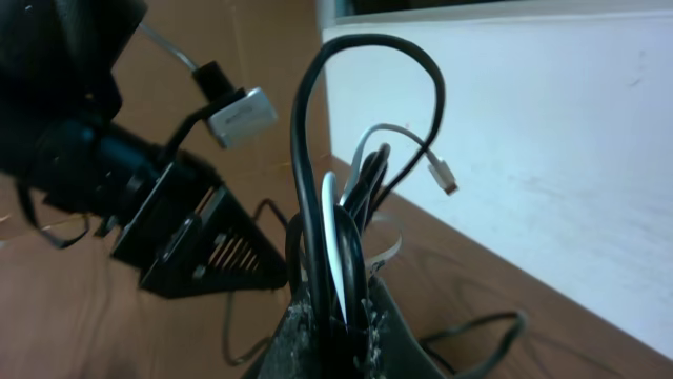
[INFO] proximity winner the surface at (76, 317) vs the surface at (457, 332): the surface at (457, 332)
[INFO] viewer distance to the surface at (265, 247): 21.2 cm
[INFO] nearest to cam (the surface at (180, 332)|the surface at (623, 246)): the surface at (623, 246)
